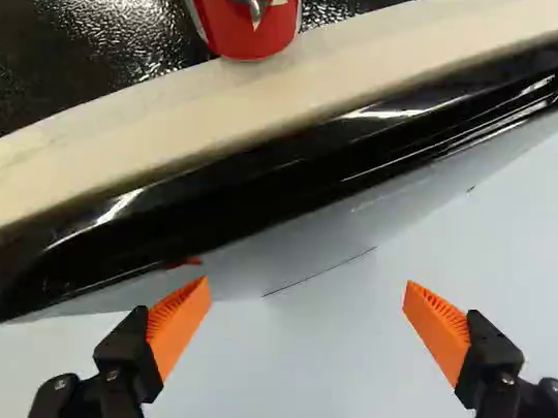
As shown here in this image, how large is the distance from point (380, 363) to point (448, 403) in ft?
0.827

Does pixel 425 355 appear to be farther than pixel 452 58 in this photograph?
Yes

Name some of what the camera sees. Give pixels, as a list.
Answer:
- pale band (381, 68)
- red can (255, 14)

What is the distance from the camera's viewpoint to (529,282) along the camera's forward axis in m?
0.802

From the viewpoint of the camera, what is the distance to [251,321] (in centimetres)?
82.2

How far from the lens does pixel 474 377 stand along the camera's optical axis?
92 mm

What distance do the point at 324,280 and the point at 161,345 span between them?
81.8cm

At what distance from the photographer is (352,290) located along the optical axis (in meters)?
0.865

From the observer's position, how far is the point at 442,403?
706 millimetres

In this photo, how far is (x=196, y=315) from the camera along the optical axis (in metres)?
0.161

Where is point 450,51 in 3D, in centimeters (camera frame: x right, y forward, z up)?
(9.7, 13.7, 9.0)

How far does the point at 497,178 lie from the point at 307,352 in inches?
41.03

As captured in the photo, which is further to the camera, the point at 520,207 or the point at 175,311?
the point at 520,207

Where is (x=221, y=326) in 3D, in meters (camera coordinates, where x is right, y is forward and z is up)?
(-0.191, 0.822, -0.398)

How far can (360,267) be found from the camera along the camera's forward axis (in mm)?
894

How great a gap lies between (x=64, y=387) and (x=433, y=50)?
0.788 feet

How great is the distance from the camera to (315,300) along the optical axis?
861 millimetres

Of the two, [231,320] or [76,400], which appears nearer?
[76,400]
